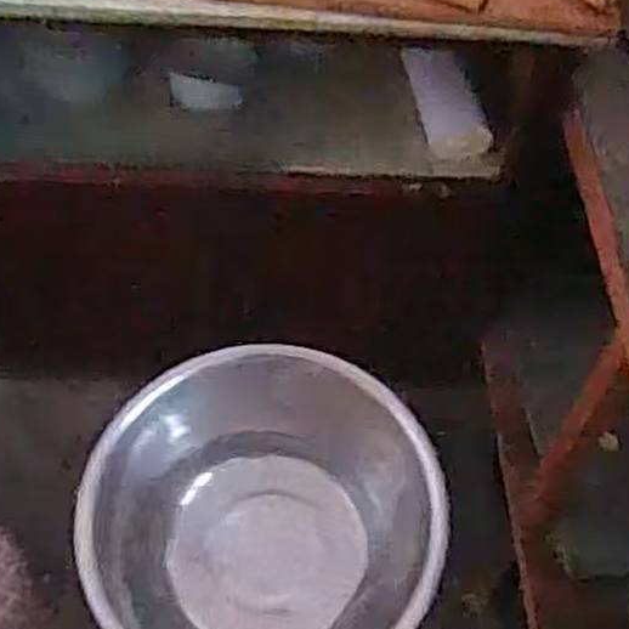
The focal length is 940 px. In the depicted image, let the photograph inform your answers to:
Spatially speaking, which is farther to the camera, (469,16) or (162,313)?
(162,313)

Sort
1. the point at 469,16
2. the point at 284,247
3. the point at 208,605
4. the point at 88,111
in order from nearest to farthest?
the point at 208,605
the point at 469,16
the point at 88,111
the point at 284,247

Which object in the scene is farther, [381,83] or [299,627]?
[381,83]

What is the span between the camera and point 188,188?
49.40 inches

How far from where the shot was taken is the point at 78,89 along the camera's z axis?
45.30 inches

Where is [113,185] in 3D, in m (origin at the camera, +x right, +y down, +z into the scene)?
(-0.262, -0.170, 1.219)

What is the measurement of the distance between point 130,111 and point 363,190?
32.8cm

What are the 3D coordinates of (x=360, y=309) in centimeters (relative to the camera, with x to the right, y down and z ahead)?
(6.5, -0.9, 133.2)

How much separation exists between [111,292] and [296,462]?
2.704 ft

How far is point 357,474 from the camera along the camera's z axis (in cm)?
53.6

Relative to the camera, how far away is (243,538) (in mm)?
534

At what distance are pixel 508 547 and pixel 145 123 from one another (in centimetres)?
75.3

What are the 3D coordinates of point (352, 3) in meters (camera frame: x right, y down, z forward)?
(0.039, -0.317, 0.930)

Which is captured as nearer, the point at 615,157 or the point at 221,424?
the point at 221,424

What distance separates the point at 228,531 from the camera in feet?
1.749

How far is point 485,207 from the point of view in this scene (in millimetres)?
1263

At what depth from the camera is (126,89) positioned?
46.15 inches

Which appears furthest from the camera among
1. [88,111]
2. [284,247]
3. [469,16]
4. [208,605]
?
[284,247]

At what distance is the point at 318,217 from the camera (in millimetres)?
1296

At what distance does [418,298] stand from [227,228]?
11.13 inches

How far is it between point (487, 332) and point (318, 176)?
31.8 centimetres

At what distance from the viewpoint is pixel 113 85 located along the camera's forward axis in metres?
1.166

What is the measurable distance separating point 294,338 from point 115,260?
0.273 meters
